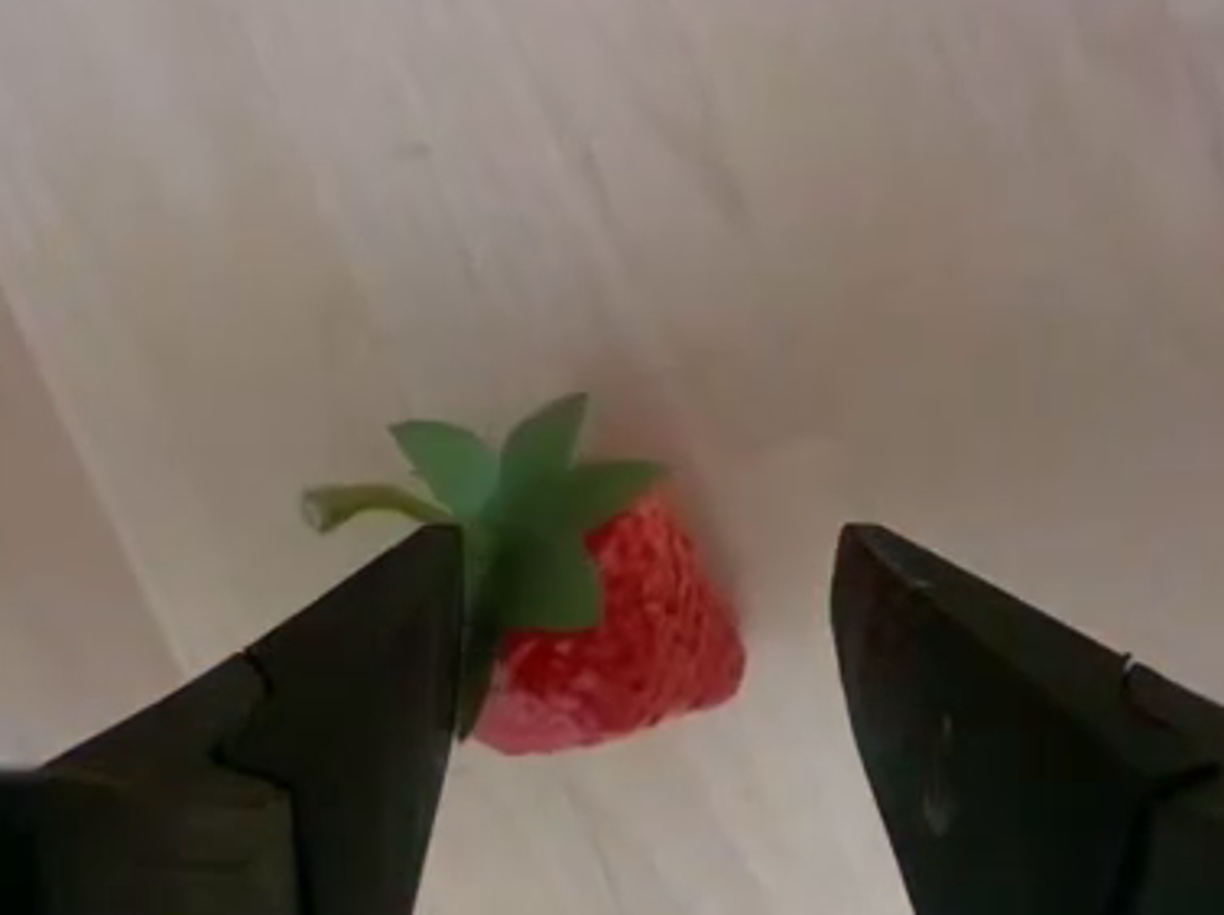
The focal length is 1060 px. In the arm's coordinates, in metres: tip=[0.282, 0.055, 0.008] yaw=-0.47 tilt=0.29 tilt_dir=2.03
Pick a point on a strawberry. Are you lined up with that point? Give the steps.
Strawberry: at (605, 653)
Going straight down, the gripper lands at: (674, 537)
Gap right in the picture ≈ -0.007 m
Gap up in the picture ≈ -0.011 m
Picture right, in the arm's axes = (cos(yaw), sin(yaw)) = (cos(-0.47), sin(-0.47)) = (0.892, -0.453)
Picture up, in the arm's axes = (-sin(yaw), cos(yaw)) = (0.453, 0.892)
Move = gap right · picture right + gap up · picture up = -0.007 · (0.892, -0.453) + (-0.011) · (0.453, 0.892) = (-0.011, -0.007) m
Goal = tip + move = (0.282, 0.055) + (-0.011, -0.007) = (0.271, 0.048) m
Distance to move = √((-0.011)² + (-0.007)²) = 0.013 m
Lined up (within 0.02 m)? 0.013 < 0.02, so yes
